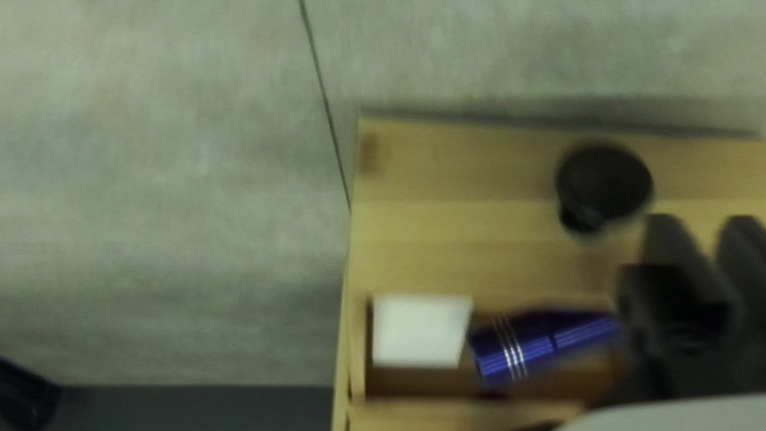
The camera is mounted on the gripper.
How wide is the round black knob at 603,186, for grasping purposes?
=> about 3.3 cm
